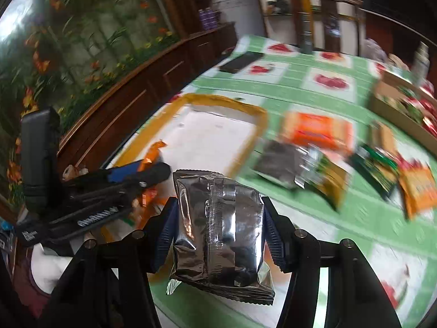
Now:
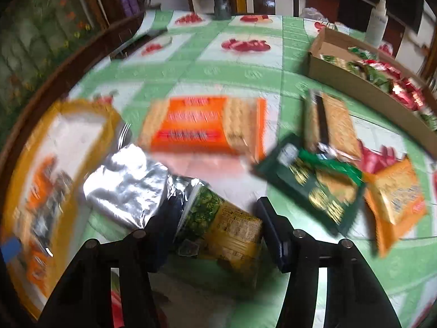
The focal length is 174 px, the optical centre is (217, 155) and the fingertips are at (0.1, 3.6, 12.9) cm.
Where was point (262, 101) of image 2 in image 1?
[349, 123]
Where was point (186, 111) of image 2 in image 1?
[311, 121]
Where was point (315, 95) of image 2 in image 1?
[377, 124]
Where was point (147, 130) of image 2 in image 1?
[289, 129]
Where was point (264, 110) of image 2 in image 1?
[349, 128]
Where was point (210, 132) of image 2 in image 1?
[325, 135]
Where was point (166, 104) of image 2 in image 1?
[297, 115]
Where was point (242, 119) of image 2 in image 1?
[340, 131]
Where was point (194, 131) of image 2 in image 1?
[317, 133]
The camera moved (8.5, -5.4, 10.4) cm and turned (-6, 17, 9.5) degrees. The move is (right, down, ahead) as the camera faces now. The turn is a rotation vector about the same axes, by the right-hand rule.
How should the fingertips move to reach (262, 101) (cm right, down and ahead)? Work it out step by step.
Same point in image 1: (349, 123)
Lens distortion: too large to triangulate
Depth ≈ 16.1 cm
Right of the camera ≈ 4.3 cm
Down from the camera ≈ -5.3 cm
Offset = (right, down, depth) - fingertips = (4.3, -5.3, 16.1) - (0.1, 3.6, 12.9) = (4.2, -8.9, 3.2) cm
Between the fingers? no
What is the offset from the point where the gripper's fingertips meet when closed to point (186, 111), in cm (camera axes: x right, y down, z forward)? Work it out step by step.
Same point in image 1: (311, 121)
Lens distortion: too large to triangulate
Depth ≈ 15.3 cm
Right of the camera ≈ -2.9 cm
Down from the camera ≈ -4.1 cm
Offset = (right, down, depth) - fingertips = (-2.9, -4.1, 15.3) - (0.1, 3.6, 12.9) = (-3.0, -7.7, 2.4) cm
Between the fingers? no
